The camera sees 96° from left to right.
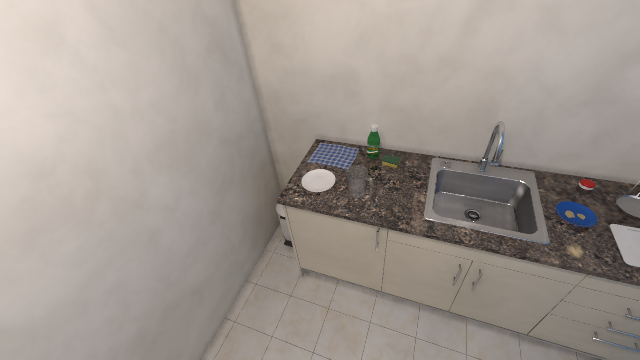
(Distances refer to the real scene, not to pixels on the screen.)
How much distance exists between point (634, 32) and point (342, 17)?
1.185 metres

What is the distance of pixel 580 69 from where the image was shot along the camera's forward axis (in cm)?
126.6

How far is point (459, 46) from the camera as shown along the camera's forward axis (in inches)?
53.99

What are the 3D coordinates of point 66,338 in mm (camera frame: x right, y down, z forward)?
(-951, 595, 1092)

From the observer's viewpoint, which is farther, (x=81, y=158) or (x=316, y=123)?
(x=316, y=123)

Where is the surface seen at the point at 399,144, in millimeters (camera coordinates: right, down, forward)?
(504, -225, 1844)

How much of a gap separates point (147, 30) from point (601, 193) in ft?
7.356

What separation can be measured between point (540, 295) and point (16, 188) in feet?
7.081

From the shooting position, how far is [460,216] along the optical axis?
1.653 meters

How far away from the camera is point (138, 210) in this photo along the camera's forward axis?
1.282m

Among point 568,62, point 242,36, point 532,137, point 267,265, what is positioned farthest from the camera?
point 267,265

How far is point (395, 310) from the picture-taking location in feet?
6.640

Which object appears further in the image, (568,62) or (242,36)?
(242,36)

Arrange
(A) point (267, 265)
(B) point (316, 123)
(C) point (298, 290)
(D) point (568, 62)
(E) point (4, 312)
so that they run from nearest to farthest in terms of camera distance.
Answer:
(E) point (4, 312), (D) point (568, 62), (B) point (316, 123), (C) point (298, 290), (A) point (267, 265)

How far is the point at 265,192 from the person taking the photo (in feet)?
7.653

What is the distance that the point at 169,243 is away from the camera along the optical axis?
4.868ft

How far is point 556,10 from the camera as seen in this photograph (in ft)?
3.833

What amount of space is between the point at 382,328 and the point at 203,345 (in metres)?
1.188

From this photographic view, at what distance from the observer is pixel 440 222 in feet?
4.679

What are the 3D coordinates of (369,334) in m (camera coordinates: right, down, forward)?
(0.327, 1.021, 1.924)

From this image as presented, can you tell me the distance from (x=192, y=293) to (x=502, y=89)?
6.594 ft

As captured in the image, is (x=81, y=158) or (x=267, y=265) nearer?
(x=81, y=158)

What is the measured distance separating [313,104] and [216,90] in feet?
1.949
